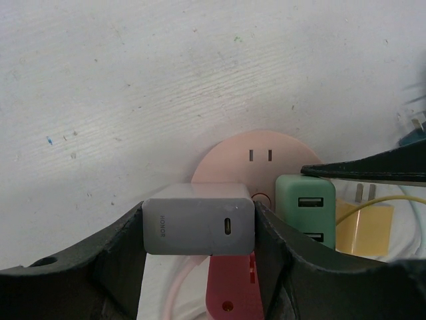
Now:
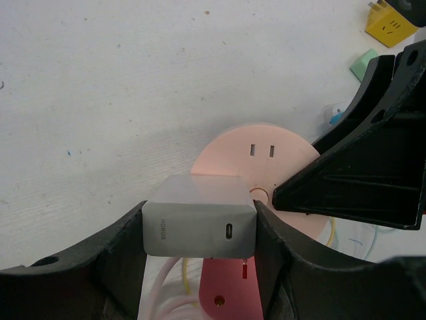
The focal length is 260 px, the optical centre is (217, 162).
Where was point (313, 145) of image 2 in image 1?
moved
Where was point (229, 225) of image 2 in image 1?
moved
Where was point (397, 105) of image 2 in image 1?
moved
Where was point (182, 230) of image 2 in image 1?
moved
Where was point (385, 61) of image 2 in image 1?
moved
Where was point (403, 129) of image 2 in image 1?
out of view
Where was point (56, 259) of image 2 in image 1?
on the gripper
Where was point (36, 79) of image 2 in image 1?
out of view
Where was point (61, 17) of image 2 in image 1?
out of view
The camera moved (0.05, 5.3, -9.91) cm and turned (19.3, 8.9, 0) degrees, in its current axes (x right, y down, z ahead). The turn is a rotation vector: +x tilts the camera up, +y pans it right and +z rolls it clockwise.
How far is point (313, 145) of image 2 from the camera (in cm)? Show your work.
Match in image 1: it moved, so can't triangulate
Estimated depth ~ 19.5 cm
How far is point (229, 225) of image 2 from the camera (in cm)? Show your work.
Match in image 1: it moved, so can't triangulate
Estimated depth ~ 12.1 cm
